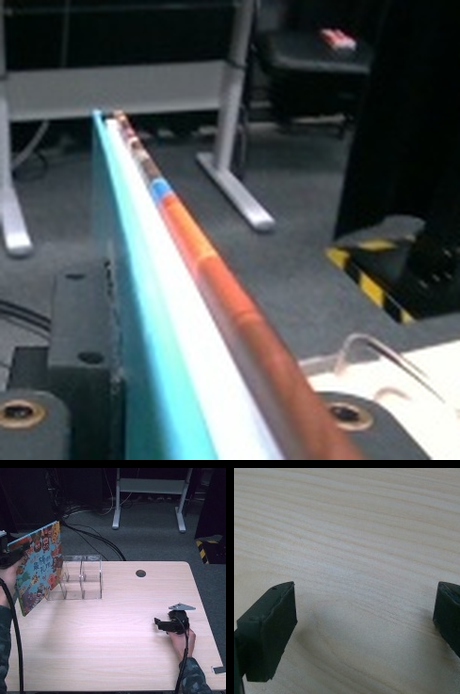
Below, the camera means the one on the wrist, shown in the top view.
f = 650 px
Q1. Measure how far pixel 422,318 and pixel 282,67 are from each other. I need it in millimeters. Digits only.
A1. 983

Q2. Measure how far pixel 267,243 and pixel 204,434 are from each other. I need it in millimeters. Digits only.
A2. 1954

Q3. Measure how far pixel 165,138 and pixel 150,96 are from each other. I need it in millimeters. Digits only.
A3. 448

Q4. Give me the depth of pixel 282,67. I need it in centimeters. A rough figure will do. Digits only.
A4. 227

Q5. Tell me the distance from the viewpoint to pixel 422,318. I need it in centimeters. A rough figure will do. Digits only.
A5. 171

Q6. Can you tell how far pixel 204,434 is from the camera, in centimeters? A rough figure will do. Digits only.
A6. 6

